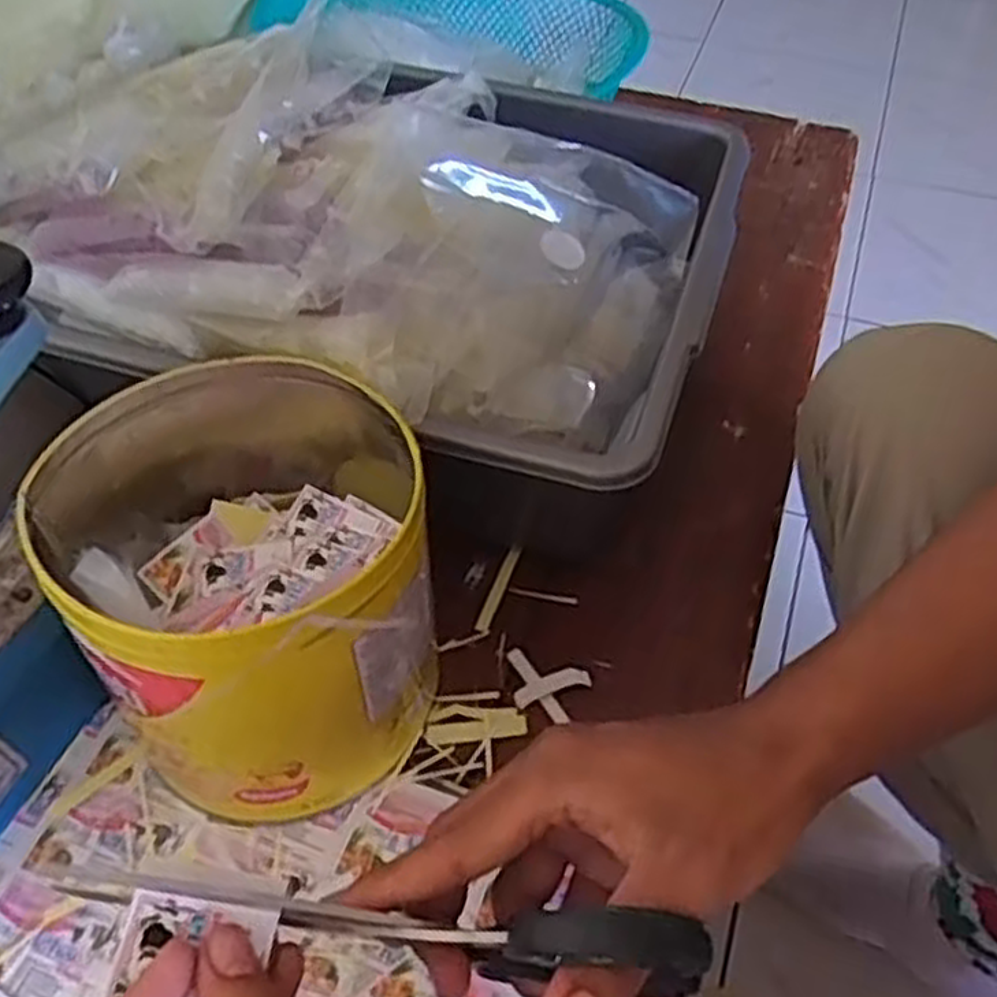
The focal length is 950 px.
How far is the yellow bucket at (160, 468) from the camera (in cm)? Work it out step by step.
Opposite edges: (250, 354), (247, 825)
True size ≈ 21.9 cm
Apparent size = sqrt((250 - 247)^2 + (825 - 354)^2) = 471 px
Distance = focal length * true size / apparent size = 950 * 21.9 / 471 = 44.2 cm
